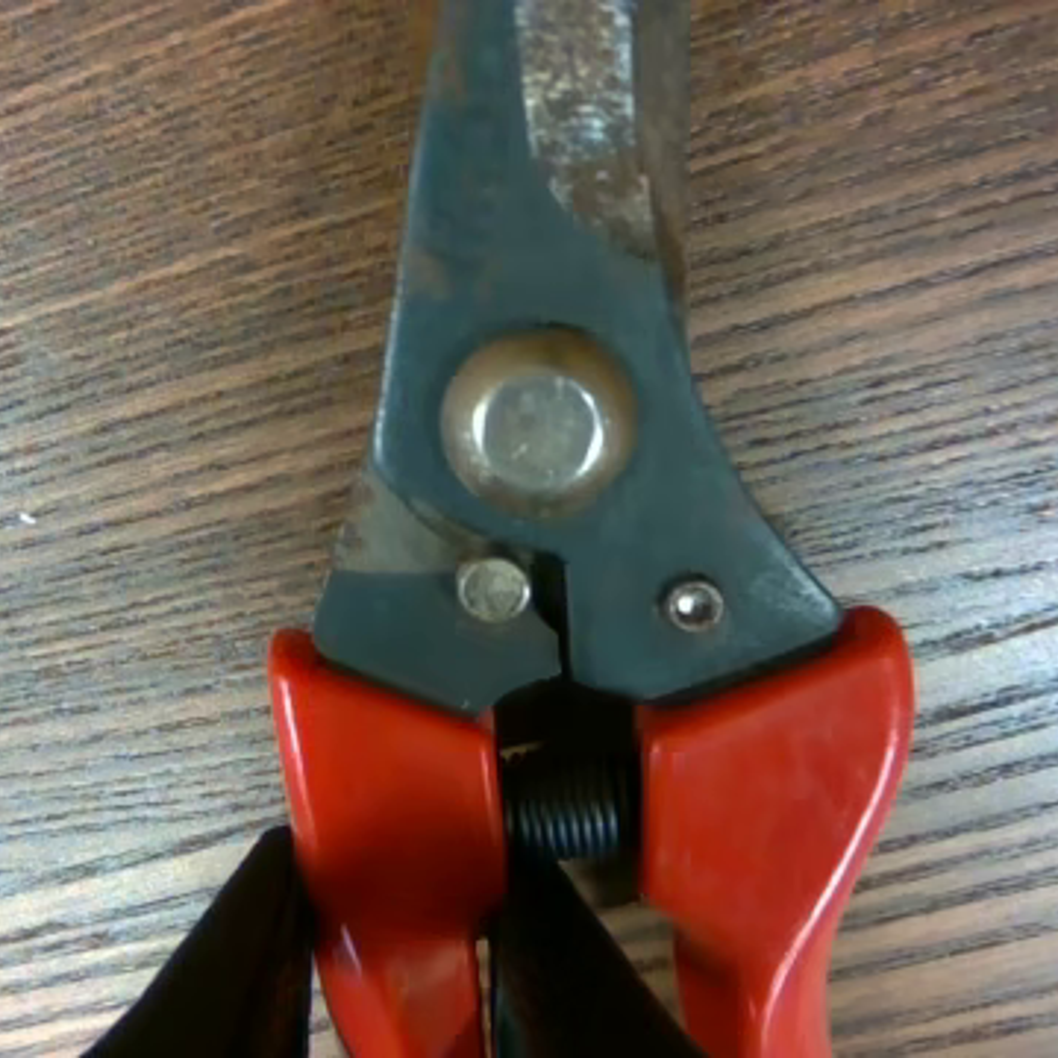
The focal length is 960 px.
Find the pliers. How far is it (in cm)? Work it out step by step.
Pixel: (580, 686)
Edge pixels: (351, 515), (911, 703)
Size in the image = √((911 − 351)² + (703 − 515)²) = 591 px
Actual size ≈ 4.8 cm
Distance = focal length × actual size / size in the image = 960 × 4.8 / 591 = 7.8 cm
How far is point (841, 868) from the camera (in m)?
0.080
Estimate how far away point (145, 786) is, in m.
0.097
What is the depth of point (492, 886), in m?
0.081
